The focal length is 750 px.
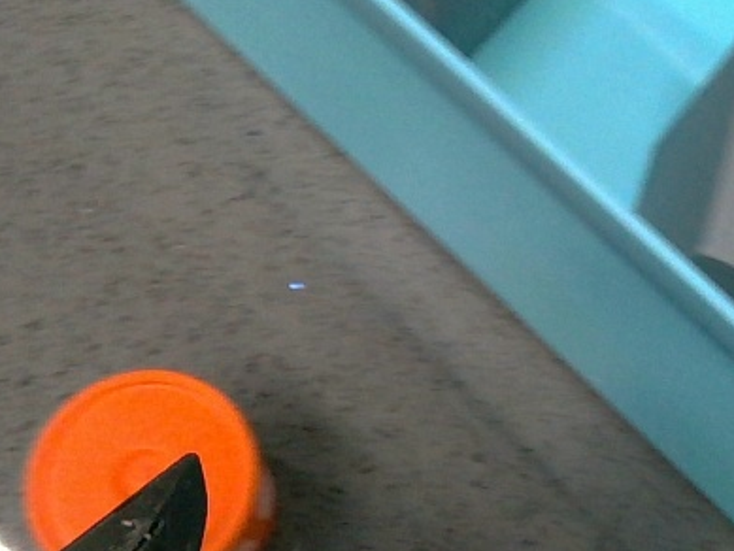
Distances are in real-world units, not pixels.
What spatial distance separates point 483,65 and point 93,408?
0.20 meters

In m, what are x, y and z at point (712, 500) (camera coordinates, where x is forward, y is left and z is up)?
(0.237, -0.115, -0.075)

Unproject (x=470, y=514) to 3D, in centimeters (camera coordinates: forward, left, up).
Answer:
(23.2, -3.3, -7.5)

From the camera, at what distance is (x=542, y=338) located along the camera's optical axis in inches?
9.70

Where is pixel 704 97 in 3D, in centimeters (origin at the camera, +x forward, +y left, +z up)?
(23.6, -10.9, 5.8)

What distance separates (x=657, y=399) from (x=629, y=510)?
0.158 feet

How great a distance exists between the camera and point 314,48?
0.23 m

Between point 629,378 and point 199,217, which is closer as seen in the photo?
point 629,378

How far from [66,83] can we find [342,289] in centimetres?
12.4

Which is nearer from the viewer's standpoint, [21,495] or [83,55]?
[21,495]

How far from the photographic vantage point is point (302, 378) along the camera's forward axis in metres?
0.24

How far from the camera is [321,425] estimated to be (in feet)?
0.79

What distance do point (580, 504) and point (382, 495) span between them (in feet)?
0.21

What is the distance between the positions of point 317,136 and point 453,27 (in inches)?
2.46

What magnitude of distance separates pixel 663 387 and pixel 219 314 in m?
0.14

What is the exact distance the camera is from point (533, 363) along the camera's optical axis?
0.25 metres

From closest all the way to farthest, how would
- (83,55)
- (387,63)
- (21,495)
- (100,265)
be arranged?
(387,63), (21,495), (100,265), (83,55)

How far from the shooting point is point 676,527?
23.3 cm

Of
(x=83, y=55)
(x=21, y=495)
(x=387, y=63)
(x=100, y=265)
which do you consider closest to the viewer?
(x=387, y=63)

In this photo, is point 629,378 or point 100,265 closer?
point 629,378

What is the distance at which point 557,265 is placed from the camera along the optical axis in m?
0.20

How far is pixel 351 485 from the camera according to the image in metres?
0.23

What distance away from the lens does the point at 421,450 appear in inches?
9.38
